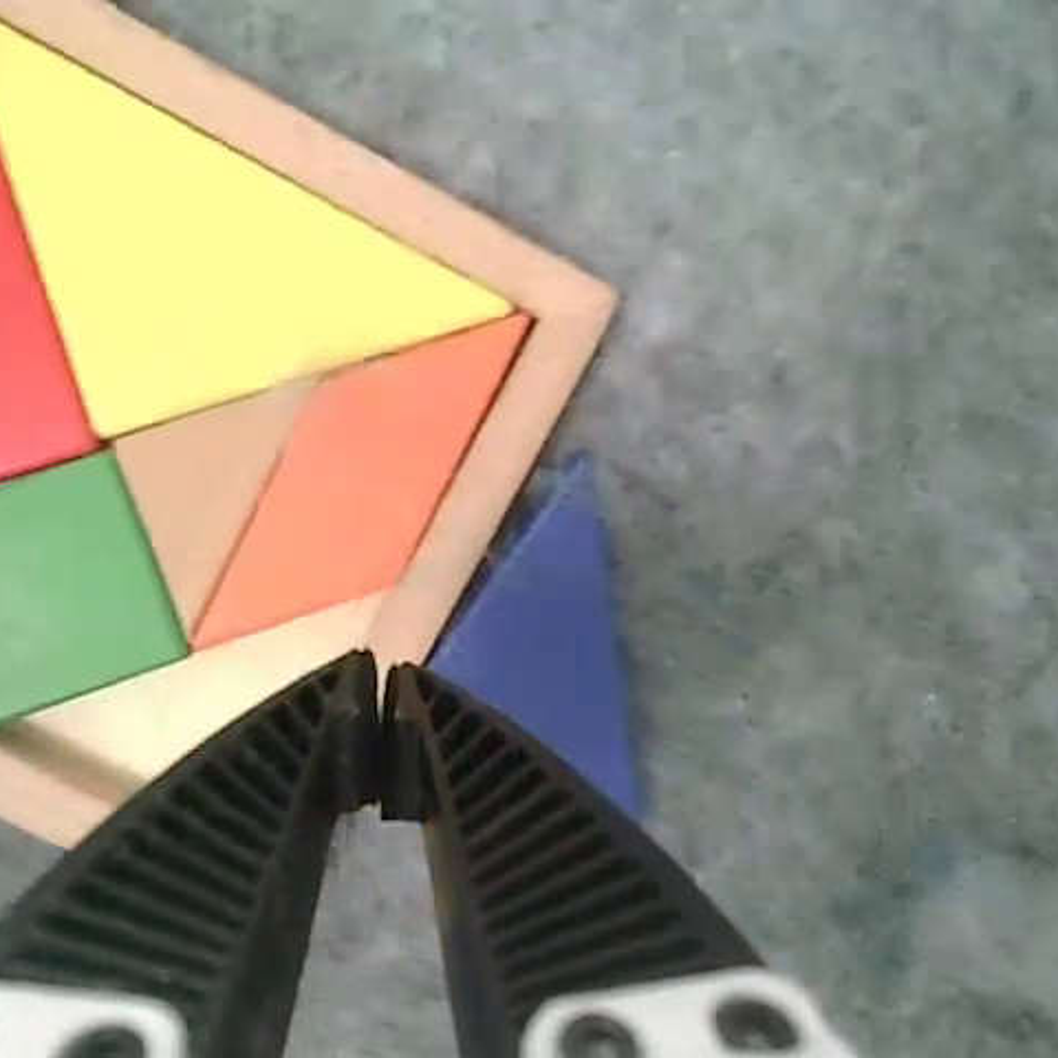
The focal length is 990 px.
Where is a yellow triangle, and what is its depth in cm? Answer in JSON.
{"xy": [201, 252], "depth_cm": 15.5}
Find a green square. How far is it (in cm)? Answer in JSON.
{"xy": [45, 587], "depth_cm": 15.7}
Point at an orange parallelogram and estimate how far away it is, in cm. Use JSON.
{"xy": [369, 474], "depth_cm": 15.9}
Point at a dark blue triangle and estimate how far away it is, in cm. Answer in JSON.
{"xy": [549, 638], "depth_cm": 16.3}
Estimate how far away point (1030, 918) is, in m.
0.178
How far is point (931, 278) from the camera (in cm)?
16.8
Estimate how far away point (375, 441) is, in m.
0.159
